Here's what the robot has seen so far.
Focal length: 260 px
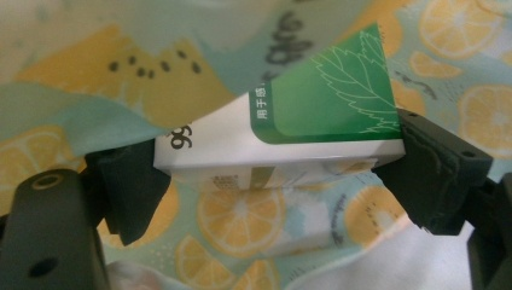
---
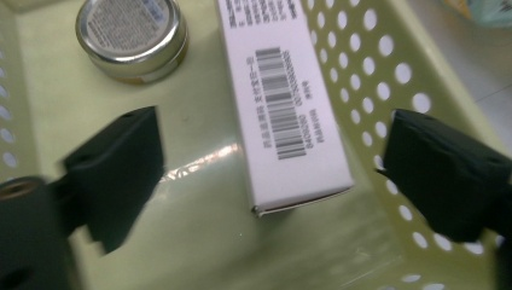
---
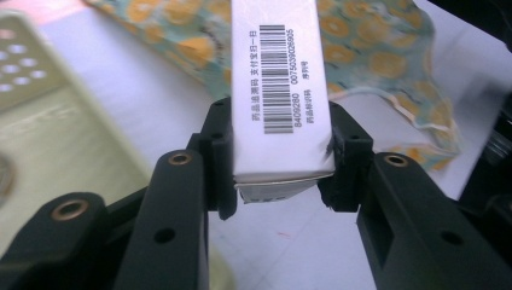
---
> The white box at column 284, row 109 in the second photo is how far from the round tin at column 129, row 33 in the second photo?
14.0 centimetres
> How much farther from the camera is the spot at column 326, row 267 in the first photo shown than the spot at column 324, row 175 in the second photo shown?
6.7 centimetres
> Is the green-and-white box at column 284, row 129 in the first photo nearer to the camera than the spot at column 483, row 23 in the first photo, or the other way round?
the green-and-white box at column 284, row 129 in the first photo
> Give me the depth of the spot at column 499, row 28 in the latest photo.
46.5 centimetres
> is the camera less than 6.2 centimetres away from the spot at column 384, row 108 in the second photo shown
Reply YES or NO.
NO
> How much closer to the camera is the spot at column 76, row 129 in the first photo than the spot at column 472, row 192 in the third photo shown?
23.2 centimetres
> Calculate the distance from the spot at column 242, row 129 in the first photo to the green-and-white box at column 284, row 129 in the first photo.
1.1 centimetres
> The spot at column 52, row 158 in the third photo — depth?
24.3 centimetres
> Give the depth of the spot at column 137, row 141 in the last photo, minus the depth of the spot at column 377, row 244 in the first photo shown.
12.0 centimetres
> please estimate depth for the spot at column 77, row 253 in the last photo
4.9 centimetres
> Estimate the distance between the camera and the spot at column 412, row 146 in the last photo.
31.1 centimetres
